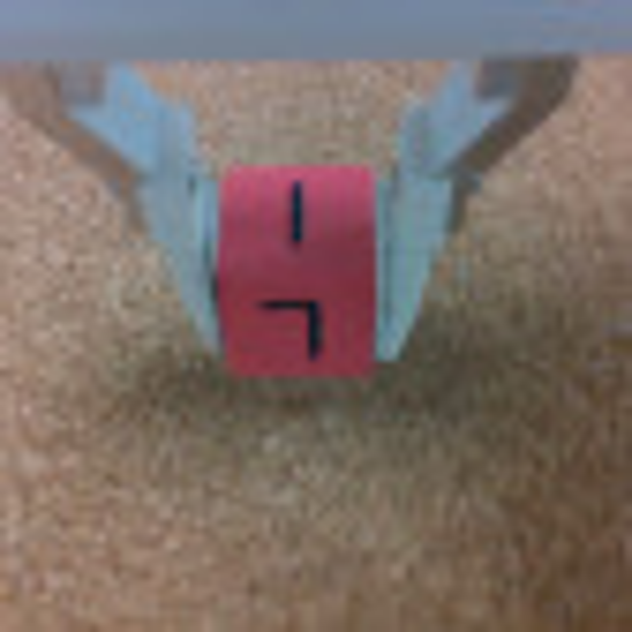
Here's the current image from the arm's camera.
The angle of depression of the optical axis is 49°.
